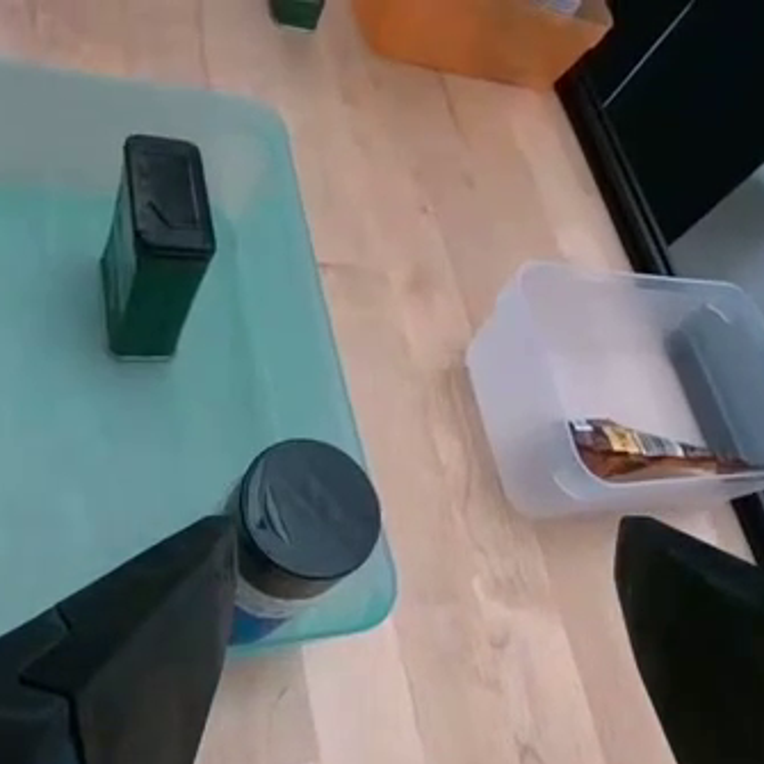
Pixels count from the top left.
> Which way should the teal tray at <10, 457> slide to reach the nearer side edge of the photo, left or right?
left
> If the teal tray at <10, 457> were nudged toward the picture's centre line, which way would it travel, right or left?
right
